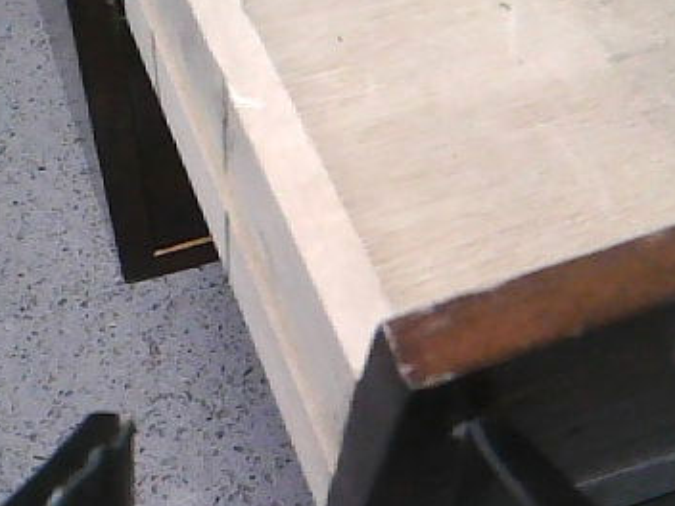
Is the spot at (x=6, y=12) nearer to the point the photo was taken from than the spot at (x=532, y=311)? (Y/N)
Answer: N
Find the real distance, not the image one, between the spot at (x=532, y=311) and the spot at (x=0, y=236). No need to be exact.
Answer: ~11 inches
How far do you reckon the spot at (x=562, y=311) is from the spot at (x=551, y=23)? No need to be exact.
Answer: ~6 inches
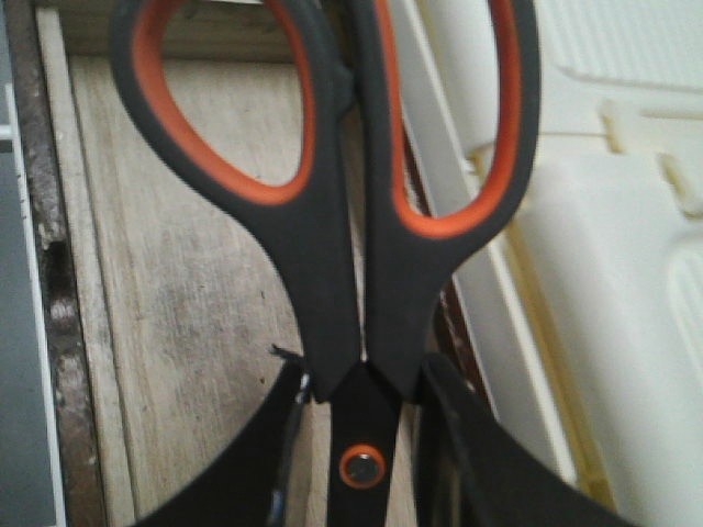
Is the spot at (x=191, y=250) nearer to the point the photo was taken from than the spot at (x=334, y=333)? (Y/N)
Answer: N
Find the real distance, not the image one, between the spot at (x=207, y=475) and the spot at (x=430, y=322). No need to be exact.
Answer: ~2 inches
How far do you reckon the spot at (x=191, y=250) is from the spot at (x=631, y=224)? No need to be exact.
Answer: ~8 inches
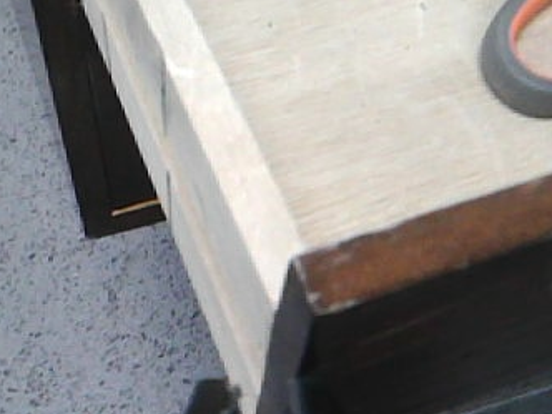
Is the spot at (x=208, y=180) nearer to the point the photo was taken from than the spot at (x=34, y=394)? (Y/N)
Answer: Y
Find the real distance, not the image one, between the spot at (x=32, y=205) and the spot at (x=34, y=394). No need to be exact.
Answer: ~3 inches
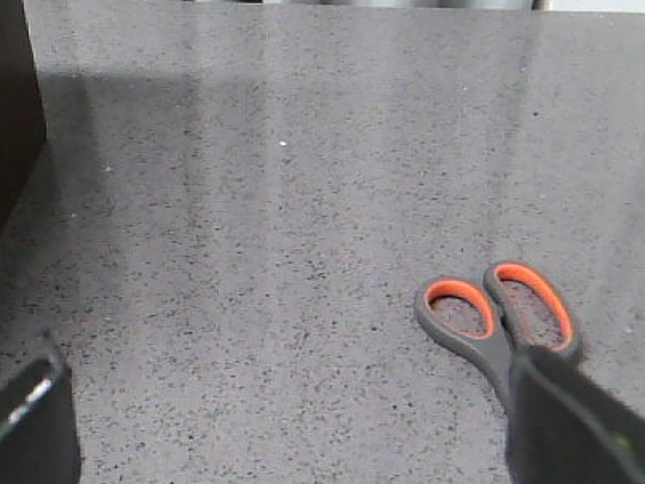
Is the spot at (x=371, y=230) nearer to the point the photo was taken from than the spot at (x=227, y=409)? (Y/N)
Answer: N
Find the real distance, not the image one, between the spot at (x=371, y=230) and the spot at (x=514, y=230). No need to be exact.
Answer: ~3 inches
